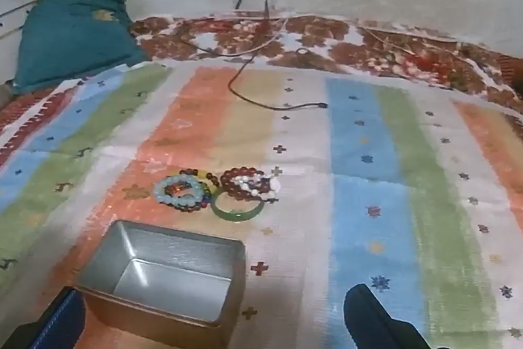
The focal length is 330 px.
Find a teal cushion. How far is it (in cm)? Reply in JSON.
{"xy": [71, 37], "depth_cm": 85.4}
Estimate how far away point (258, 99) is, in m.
0.65
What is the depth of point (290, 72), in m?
0.74
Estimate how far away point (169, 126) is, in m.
0.59
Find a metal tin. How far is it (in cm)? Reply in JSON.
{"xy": [172, 287], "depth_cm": 33.9}
